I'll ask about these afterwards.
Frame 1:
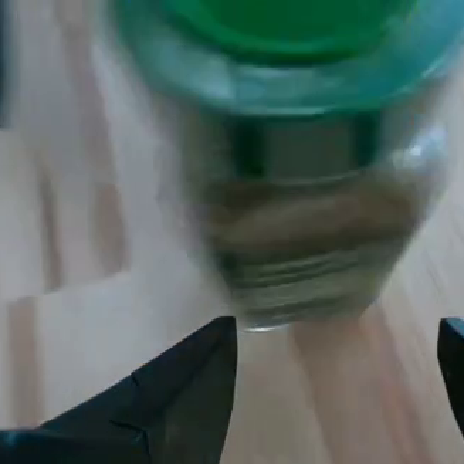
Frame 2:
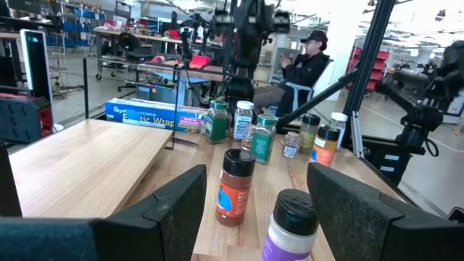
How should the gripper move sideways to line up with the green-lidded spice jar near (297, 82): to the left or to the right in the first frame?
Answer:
left
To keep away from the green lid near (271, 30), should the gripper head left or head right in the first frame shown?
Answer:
right
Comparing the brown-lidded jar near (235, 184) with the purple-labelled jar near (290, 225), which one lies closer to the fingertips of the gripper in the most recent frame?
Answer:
purple-labelled jar
